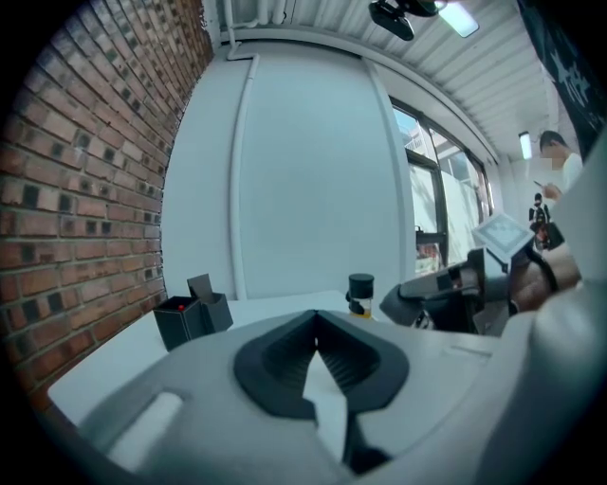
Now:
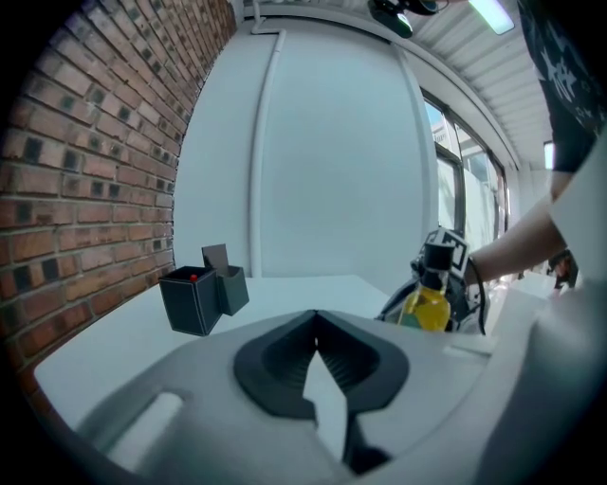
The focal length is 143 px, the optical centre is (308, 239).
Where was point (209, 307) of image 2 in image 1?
[196, 331]
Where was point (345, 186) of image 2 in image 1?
[319, 206]
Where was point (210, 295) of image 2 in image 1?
[196, 321]
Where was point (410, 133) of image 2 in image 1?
[380, 145]
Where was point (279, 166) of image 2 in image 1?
[255, 193]
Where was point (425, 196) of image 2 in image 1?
[399, 205]
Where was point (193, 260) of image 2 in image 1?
[182, 286]
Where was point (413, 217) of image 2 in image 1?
[389, 227]
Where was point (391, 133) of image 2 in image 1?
[361, 148]
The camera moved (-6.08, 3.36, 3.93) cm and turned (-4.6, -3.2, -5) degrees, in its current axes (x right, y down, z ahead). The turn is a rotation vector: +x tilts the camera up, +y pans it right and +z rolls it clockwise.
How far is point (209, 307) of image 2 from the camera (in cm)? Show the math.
Same point in image 1: (196, 331)
Lens distortion: too large to triangulate
Estimated depth ≈ 23.1 cm
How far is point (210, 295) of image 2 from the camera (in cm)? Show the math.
Same point in image 1: (196, 321)
Lens distortion: too large to triangulate
Estimated depth ≈ 24.1 cm
